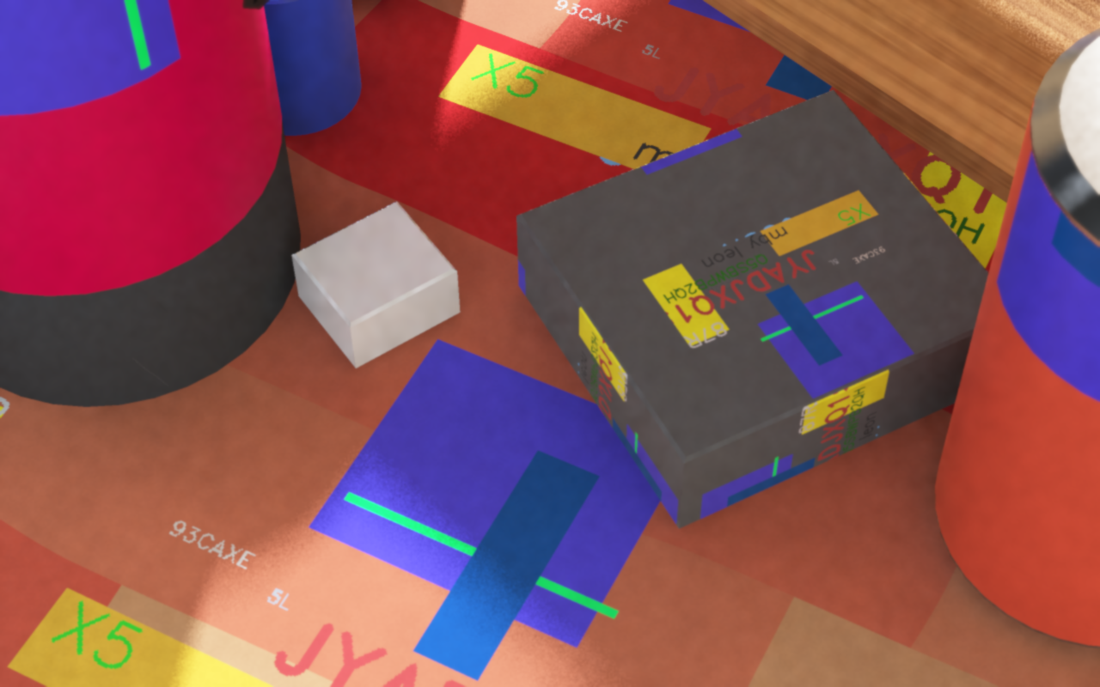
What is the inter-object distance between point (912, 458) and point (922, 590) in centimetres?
3.3

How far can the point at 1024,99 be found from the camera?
19.49 inches

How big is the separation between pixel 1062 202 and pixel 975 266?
0.364ft

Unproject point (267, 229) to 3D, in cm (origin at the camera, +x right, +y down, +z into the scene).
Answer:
(-6.2, -2.5, 44.7)

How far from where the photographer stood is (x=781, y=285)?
0.438 meters

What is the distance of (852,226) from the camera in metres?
0.448

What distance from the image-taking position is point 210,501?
1.433 ft

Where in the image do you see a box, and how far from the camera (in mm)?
(754, 302), 435 mm

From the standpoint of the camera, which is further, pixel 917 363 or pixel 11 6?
pixel 917 363

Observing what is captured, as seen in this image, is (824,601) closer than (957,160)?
Yes

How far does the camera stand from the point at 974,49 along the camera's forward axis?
1.659ft

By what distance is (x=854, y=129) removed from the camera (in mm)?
466

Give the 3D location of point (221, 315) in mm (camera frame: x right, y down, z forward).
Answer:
(-73, -6, 446)

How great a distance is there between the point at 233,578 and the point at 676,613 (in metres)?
0.093

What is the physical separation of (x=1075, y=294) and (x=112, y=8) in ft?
0.583

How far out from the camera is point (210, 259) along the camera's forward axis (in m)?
0.431

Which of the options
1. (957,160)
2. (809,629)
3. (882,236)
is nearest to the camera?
(809,629)

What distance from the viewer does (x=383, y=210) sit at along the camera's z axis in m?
0.465
